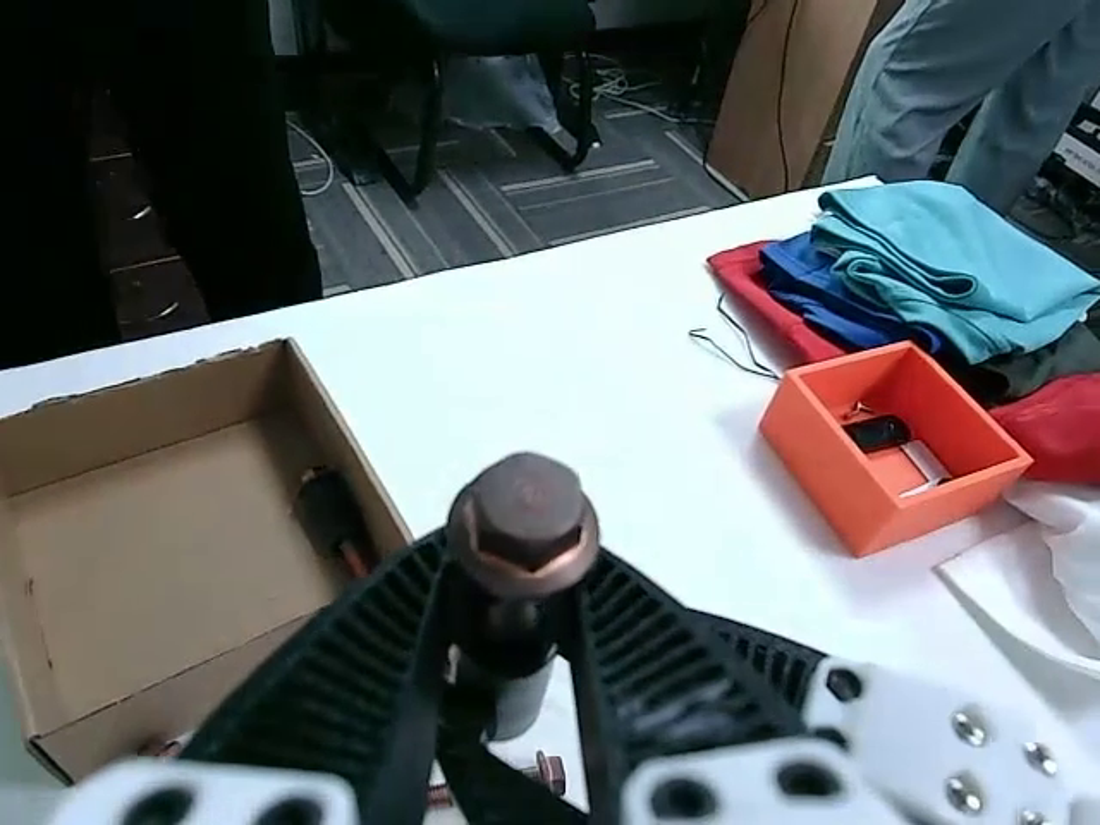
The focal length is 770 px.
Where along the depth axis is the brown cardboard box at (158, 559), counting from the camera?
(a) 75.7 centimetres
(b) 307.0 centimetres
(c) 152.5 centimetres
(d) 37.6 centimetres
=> d
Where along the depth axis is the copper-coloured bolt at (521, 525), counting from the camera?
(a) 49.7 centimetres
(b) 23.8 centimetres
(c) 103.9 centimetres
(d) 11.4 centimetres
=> d
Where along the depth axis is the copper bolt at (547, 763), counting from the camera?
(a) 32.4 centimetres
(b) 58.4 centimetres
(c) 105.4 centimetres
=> a
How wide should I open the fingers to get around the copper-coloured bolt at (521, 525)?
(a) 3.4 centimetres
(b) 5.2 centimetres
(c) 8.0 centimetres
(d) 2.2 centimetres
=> d
